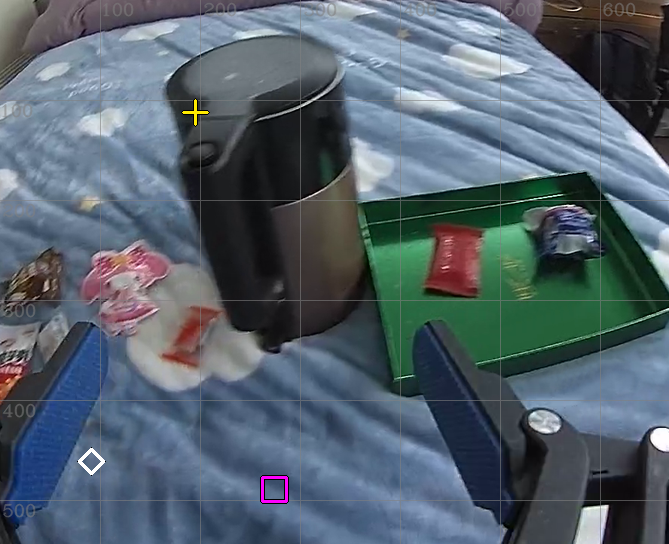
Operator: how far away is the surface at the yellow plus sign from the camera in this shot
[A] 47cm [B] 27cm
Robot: B
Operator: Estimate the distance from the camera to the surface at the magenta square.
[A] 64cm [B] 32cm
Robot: B
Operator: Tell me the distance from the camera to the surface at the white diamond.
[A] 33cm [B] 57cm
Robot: A
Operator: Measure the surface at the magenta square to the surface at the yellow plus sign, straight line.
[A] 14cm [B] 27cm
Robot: B
